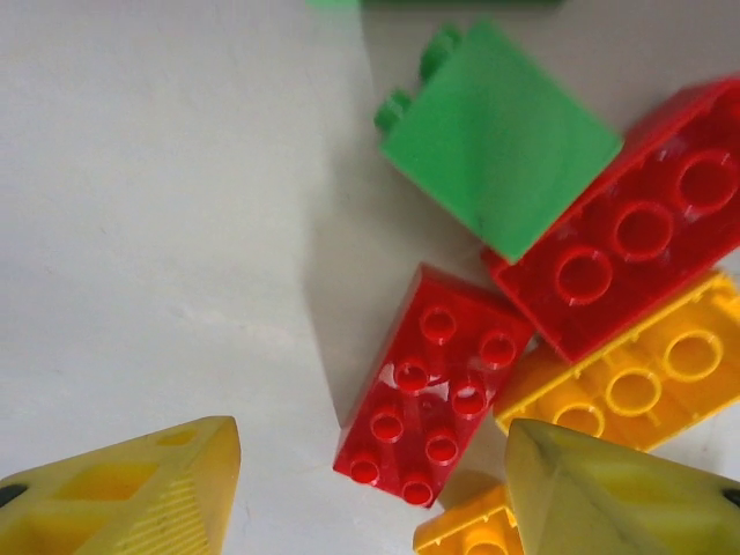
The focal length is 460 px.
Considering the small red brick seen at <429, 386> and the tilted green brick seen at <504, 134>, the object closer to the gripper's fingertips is the small red brick.
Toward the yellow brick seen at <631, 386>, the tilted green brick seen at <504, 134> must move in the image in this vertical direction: down.
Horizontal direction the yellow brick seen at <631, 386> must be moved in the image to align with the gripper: left.
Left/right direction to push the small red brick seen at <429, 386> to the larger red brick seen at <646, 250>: right.
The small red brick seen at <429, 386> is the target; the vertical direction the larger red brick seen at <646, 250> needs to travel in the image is down.
